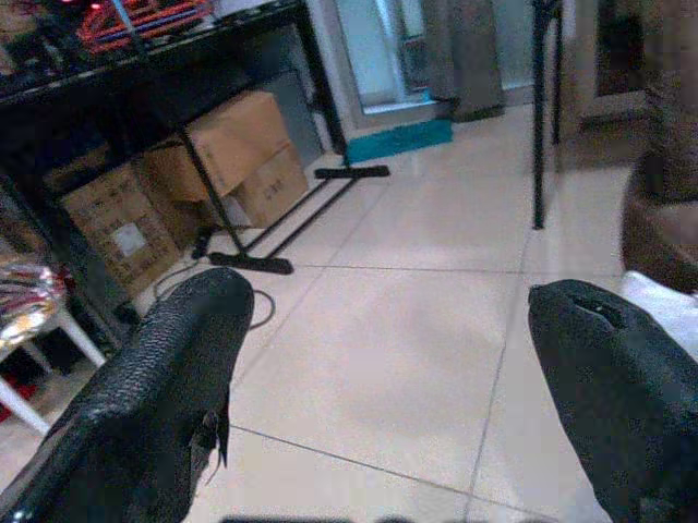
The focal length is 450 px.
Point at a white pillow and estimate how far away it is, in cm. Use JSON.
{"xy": [672, 309], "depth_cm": 43.0}
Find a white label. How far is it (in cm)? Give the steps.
Pixel: (127, 236)
Edges: (121, 227), (136, 251)
Span in pixels = sqrt((136 - 121)^2 + (251 - 227)^2) = 28 px
Real span: about 8.7 cm
Distance from the camera = focal length * real span / span in pixels = 450 * 8.7 / 28 = 139.8 cm
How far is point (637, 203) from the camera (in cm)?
58.6
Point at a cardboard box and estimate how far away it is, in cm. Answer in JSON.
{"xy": [112, 211], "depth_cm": 136.1}
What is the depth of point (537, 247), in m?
1.086
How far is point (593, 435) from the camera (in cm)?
7.8
